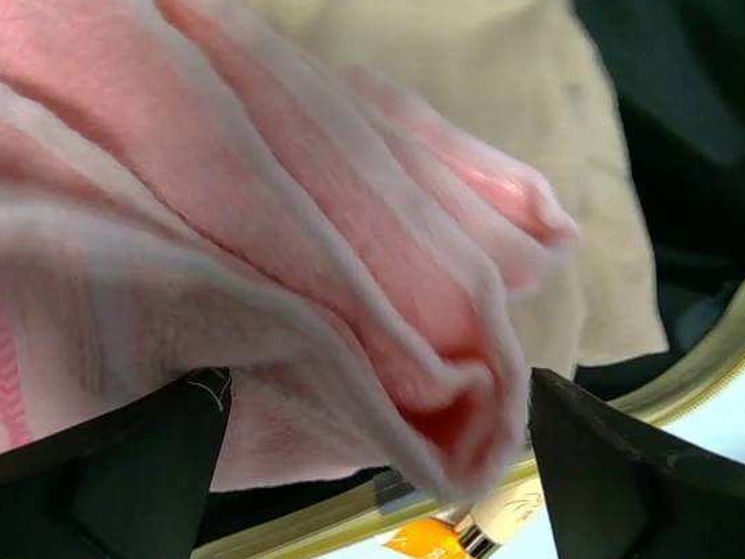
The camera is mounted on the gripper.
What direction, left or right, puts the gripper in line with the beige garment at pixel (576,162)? right
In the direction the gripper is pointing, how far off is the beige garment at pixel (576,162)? about 3.0 inches
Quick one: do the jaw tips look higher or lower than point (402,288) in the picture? lower
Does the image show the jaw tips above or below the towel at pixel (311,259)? below
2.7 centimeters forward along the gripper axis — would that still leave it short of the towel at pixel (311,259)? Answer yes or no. no
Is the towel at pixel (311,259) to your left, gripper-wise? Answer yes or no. yes
